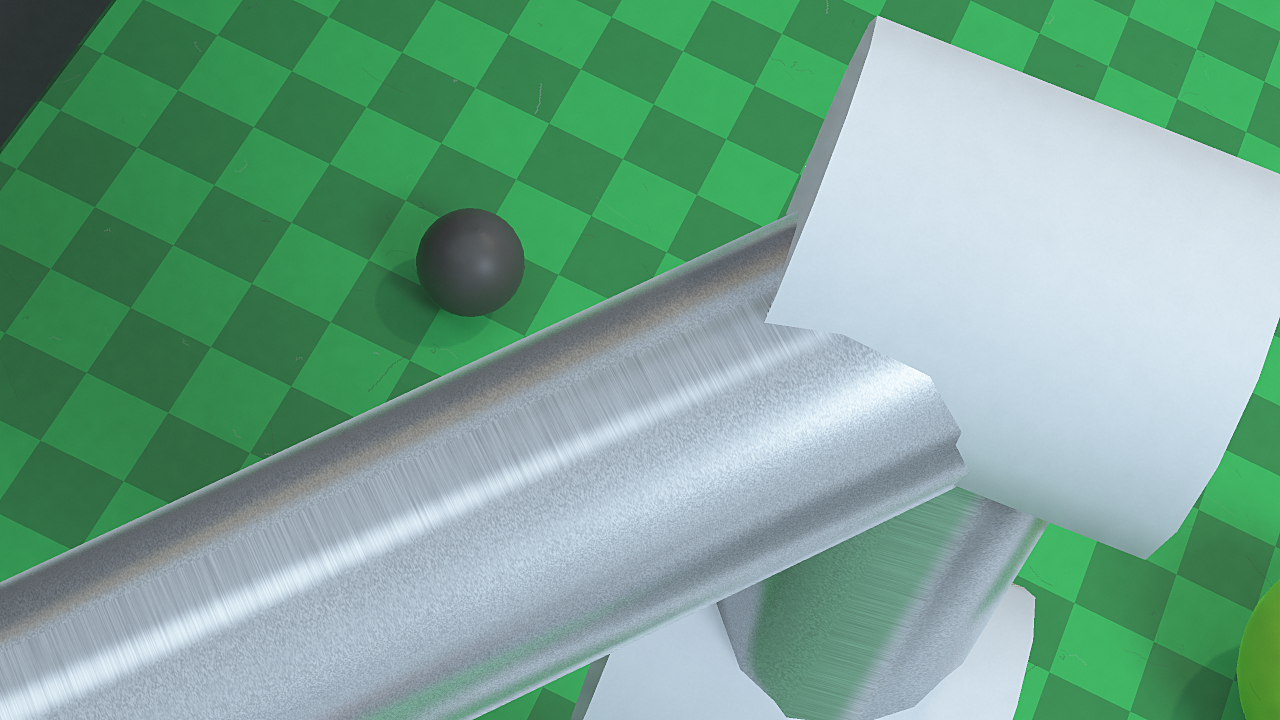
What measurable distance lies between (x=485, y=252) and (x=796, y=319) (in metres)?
0.365

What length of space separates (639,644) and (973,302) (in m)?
0.132

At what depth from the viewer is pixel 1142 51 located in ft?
3.330

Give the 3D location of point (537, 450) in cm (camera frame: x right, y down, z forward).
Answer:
(-1.9, 1.6, 49.4)

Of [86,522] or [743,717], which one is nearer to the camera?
[743,717]

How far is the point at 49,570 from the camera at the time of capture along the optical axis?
19.86 inches

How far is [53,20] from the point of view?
1.007m

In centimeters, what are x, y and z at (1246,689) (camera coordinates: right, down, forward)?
(18.5, 10.1, 83.2)

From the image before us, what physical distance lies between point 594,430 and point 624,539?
21 mm

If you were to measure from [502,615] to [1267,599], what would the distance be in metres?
0.408

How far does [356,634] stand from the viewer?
1.601 feet

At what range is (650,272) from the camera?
0.907 metres

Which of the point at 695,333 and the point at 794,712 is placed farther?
the point at 794,712

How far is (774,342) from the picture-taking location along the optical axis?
49.9 centimetres

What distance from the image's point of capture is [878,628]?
1.847 ft

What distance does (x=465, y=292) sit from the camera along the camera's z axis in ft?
2.809

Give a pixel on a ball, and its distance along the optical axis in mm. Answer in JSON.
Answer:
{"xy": [470, 262], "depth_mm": 853}

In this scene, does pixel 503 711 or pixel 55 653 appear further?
pixel 503 711
